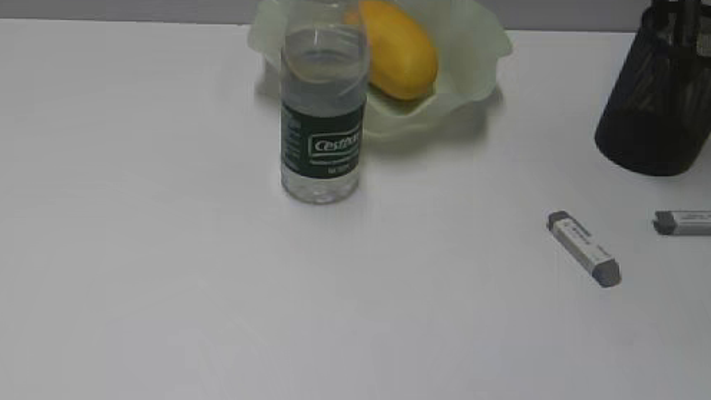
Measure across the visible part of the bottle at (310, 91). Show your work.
True size ≈ 5.7 cm
Opposite edges: (280, 91), (366, 91)
Apparent size = 366 - 280 = 86 px
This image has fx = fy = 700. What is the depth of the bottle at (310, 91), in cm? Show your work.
Distance = focal length × true size / apparent size = 700 × 5.7 / 86 = 46.4 cm
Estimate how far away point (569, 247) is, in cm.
48.9
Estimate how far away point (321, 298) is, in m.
0.46
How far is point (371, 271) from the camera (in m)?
0.47
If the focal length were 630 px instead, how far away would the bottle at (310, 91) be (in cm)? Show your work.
Distance = focal length × true size / apparent size = 630 × 5.7 / 86 = 41.8 cm
